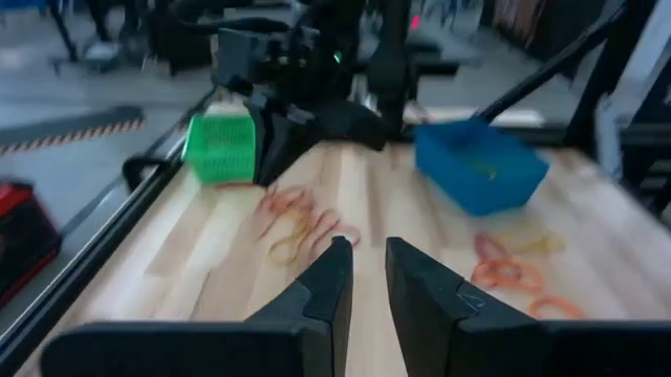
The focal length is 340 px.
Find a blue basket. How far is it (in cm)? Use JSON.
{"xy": [478, 177], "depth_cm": 44.0}
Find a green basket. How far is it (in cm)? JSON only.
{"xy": [215, 157], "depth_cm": 50.7}
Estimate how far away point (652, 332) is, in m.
0.035
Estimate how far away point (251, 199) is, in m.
0.504
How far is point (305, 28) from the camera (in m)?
0.283
